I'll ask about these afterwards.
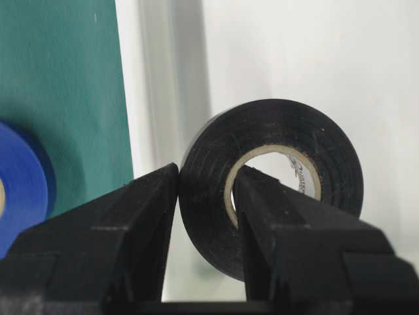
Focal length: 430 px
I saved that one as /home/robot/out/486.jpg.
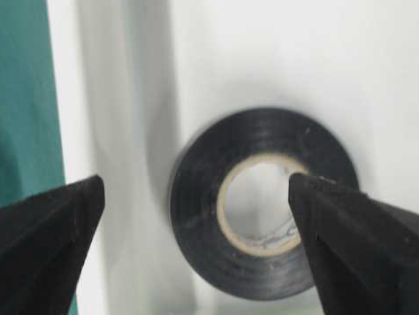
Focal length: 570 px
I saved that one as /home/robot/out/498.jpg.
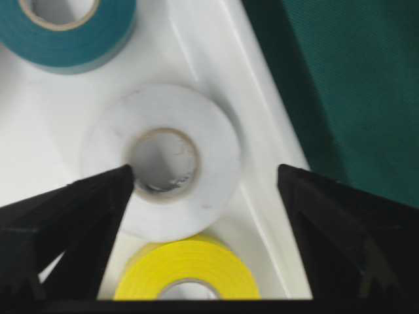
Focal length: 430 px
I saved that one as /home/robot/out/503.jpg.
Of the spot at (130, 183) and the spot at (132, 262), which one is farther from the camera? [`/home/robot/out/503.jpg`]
spot at (132, 262)
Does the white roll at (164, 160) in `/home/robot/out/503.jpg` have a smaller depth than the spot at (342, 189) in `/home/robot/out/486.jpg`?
No.
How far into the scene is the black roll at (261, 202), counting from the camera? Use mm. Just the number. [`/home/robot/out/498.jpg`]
226
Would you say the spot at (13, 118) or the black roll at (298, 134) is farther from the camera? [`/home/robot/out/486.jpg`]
spot at (13, 118)
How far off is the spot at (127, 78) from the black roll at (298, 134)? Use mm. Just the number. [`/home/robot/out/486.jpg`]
71
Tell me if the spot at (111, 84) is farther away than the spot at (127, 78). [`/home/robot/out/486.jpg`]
Yes.
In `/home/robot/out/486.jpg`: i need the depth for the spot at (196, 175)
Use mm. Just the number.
154
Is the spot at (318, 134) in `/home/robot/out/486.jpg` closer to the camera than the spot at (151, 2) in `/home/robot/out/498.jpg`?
Yes.
